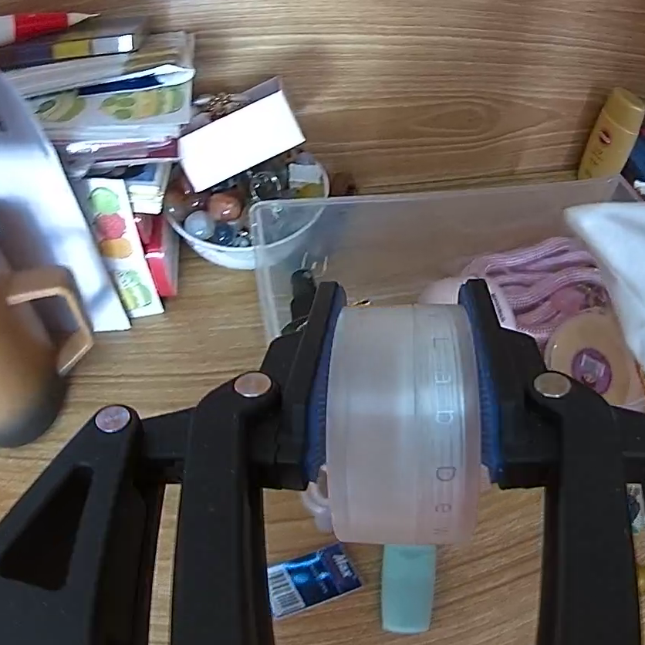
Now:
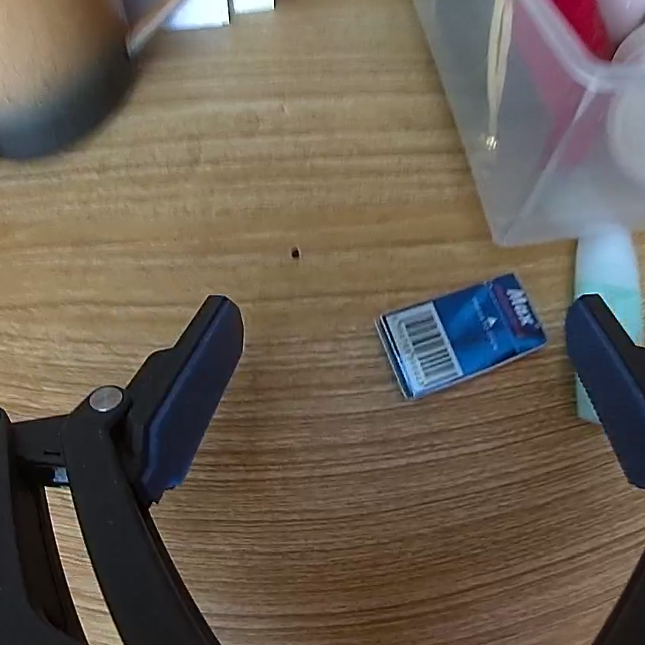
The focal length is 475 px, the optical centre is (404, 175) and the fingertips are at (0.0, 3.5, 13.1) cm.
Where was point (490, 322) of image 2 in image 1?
[321, 576]
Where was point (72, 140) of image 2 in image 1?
[34, 437]
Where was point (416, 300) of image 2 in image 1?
[274, 560]
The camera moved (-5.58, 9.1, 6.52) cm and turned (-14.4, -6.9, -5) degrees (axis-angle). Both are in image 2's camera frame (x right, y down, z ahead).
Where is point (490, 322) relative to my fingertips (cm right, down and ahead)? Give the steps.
Same point in image 1: (321, 576)
Lens distortion: too large to triangulate
Estimated depth ≈ 13.6 cm
Right of the camera ≈ 2.6 cm
Down from the camera ≈ 4.4 cm
Offset = (right, down, depth) - fingertips = (2.6, 4.4, 13.6) - (0.0, 3.5, 13.1) = (2.6, 0.9, 0.5) cm
Between the fingers? maybe
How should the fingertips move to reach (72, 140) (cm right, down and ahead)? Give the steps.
Same point in image 1: (34, 437)
Lens distortion: too large to triangulate
Estimated depth ≈ 15.5 cm
Right of the camera ≈ -13.3 cm
Down from the camera ≈ -1.4 cm
Offset = (right, down, depth) - fingertips = (-13.3, -1.4, 15.5) - (0.0, 3.5, 13.1) = (-13.3, -4.9, 2.4) cm
Between the fingers? no
